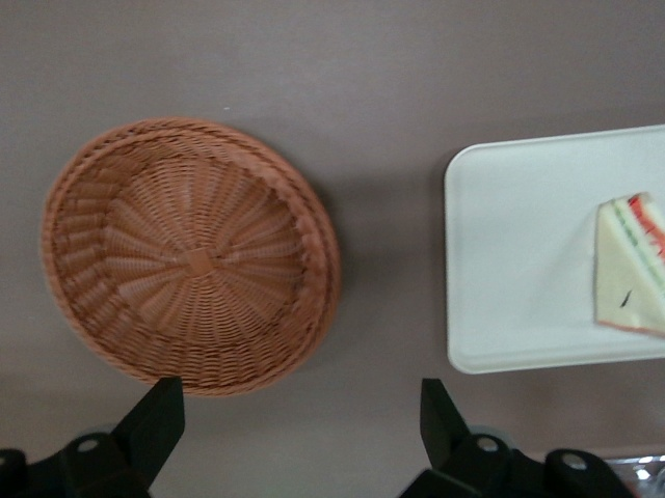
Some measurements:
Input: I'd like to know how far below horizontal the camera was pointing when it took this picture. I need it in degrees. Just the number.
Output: 72
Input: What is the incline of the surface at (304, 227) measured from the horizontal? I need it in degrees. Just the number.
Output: 59
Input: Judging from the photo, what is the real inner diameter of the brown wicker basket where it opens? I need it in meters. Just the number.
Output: 0.274
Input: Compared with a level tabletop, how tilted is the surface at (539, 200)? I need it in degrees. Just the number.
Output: 0
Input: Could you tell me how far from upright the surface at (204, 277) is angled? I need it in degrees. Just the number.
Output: 88
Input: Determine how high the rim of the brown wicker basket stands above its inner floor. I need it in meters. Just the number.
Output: 0.046
